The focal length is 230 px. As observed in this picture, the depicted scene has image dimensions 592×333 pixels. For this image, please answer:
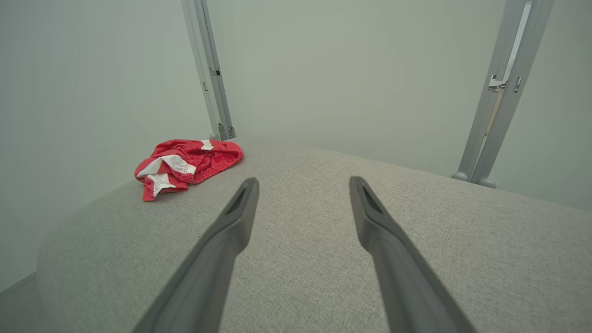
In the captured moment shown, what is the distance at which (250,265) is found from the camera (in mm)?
259

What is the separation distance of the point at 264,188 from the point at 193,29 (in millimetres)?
815

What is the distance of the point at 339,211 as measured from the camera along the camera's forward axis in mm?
322

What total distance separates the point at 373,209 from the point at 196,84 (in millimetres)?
996

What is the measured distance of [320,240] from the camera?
27.7 centimetres

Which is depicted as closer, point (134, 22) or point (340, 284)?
point (340, 284)

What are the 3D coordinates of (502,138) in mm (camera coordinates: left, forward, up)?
(-504, 546, 67)

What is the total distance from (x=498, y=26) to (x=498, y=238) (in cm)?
47.7

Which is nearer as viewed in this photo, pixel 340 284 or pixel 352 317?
pixel 352 317

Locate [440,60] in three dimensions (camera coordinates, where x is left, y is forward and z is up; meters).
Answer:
(-0.354, 0.554, 0.259)

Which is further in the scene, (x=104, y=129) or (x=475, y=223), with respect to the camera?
(x=104, y=129)

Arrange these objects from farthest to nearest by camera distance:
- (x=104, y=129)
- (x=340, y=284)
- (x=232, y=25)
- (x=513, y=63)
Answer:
1. (x=232, y=25)
2. (x=104, y=129)
3. (x=513, y=63)
4. (x=340, y=284)

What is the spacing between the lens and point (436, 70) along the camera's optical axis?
56.8cm

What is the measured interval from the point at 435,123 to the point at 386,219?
65.3 cm

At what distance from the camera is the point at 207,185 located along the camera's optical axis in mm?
413

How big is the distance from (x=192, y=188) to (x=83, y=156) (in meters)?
0.521

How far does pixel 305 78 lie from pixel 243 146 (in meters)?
0.376

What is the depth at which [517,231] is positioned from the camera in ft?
0.882

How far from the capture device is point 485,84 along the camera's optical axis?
0.522 meters

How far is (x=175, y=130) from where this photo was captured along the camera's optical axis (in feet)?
2.899

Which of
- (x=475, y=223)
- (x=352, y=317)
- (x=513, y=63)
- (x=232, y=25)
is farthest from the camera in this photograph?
(x=232, y=25)

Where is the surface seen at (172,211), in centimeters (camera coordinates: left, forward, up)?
(19.5, 35.9, -7.3)

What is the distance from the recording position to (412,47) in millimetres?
577
